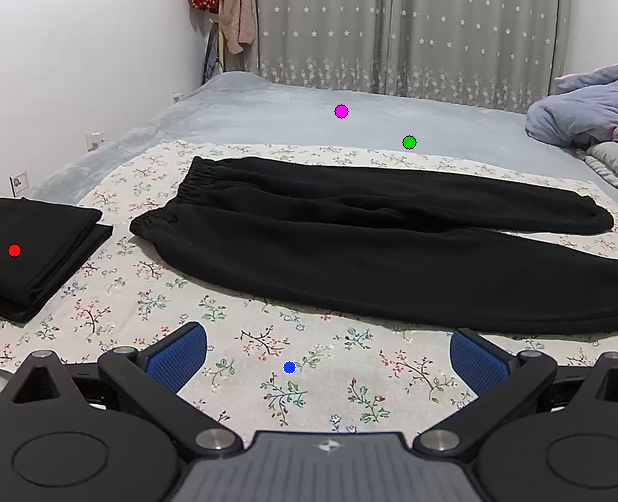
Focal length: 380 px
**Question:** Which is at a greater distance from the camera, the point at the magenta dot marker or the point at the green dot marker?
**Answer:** Probably the point at the magenta dot marker.

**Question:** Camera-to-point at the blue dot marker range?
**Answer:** I'd estimate 352 mm.

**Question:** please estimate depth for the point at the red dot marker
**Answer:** Depth: 421 mm.

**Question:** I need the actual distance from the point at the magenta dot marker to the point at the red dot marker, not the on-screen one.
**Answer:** The distance is about 1055 mm.

